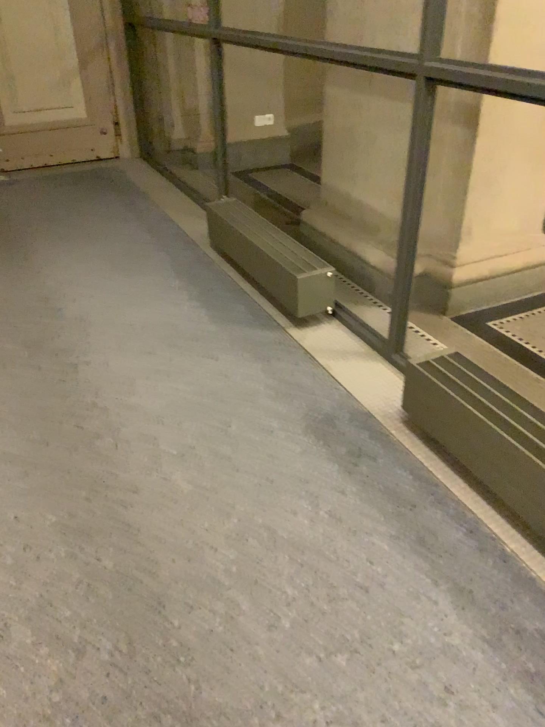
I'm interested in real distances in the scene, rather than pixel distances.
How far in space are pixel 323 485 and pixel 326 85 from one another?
2204mm

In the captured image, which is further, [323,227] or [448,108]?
[323,227]

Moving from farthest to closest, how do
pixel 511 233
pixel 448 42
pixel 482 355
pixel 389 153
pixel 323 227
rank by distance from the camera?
1. pixel 323 227
2. pixel 511 233
3. pixel 389 153
4. pixel 448 42
5. pixel 482 355

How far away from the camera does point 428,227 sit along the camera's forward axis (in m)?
2.94

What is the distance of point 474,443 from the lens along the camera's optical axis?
1812mm

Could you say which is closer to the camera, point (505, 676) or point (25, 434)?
point (505, 676)

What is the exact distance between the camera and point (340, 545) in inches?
68.7

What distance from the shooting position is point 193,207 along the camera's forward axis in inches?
169

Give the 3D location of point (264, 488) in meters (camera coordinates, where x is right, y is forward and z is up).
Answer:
(-0.02, 1.95, -0.43)

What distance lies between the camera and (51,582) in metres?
1.65

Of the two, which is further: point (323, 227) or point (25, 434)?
point (323, 227)

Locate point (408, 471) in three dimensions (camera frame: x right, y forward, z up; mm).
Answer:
(458, 2004, -386)

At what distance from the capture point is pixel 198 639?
1501 millimetres

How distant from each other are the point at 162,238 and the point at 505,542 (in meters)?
2.87

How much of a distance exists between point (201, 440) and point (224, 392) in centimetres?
31

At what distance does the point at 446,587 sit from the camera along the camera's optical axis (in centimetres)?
161

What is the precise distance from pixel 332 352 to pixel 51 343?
1.29m

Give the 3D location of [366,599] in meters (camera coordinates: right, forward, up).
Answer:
(0.25, 1.59, -0.64)

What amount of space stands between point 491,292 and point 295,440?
1.52m

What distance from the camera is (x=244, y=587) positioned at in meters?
1.63

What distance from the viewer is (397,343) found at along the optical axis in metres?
2.64

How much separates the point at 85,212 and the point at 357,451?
3.09 meters

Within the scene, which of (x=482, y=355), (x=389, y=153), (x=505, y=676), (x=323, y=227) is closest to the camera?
(x=505, y=676)
